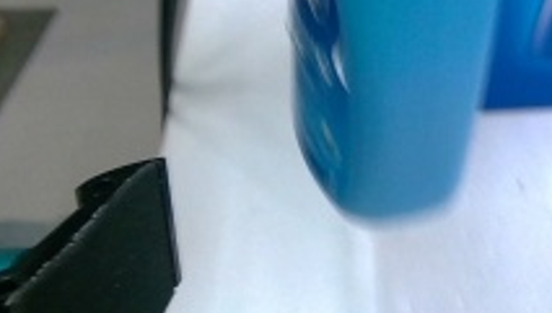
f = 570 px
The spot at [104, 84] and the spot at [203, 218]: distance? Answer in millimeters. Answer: About 1215 mm apart.
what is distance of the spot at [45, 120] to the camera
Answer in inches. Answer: Its depth is about 55.0 in.
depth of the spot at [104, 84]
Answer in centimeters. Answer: It's about 147.2 cm away.
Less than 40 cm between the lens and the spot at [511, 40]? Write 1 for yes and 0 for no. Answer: 1
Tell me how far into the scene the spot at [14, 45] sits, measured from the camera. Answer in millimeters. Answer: 1624 mm from the camera.
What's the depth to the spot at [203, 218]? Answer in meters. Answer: 0.336 m from the camera.
